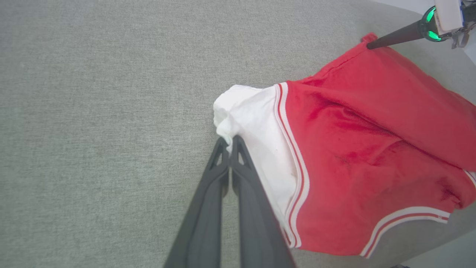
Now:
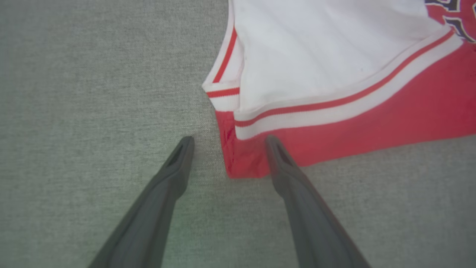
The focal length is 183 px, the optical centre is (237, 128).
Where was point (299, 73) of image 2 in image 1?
[235, 84]
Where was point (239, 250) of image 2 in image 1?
[198, 182]
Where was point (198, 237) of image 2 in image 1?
[173, 175]
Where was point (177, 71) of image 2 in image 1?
[162, 79]
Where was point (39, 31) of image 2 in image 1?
[61, 46]
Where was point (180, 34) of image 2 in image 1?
[165, 59]
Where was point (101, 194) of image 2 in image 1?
[108, 149]
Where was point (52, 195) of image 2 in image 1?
[69, 151]
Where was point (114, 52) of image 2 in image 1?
[120, 65]
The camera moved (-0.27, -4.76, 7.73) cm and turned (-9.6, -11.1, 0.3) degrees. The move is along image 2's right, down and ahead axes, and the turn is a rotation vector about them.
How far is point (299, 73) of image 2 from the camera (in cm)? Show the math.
Match in image 1: (235, 84)
Lens distortion: small
Without the rotation = (235, 84) rotated by (9.6, 11.1, -0.3) degrees = (272, 49)
Shift in x = 272 - 299 = -27 px
Pixels from centre = 272 - 237 = 35 px
Depth = (focal length × move right - pixels from centre × move ahead) / shift = (183 × (-0.27) - 35 × 7.73) / (-27) = (-49.41 - 270.55) / (-27) = -319.96 / (-27) = 11.9 cm
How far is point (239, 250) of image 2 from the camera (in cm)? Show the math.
Match in image 1: (198, 182)
Lens distortion: small
Without the rotation = (198, 182) rotated by (9.6, 11.1, -0.3) degrees = (235, 149)
Shift in y = 149 - 250 = -101 px
Pixels from centre = 149 - 128 = 21 px
Depth = (focal length × move down - pixels from centre × move ahead) / shift = (183 × (-4.76) - 21 × 7.73) / (-101) = (-871.08 - 162.33) / (-101) = -1033.41 / (-101) = 10.2 cm
